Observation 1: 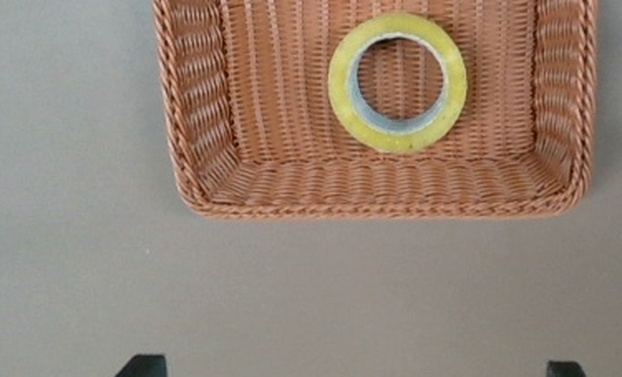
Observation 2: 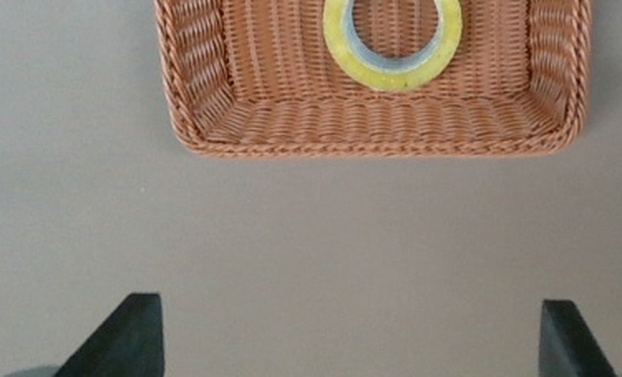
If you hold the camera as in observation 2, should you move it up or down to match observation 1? Up
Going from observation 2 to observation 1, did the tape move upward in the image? No
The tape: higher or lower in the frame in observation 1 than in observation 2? Lower
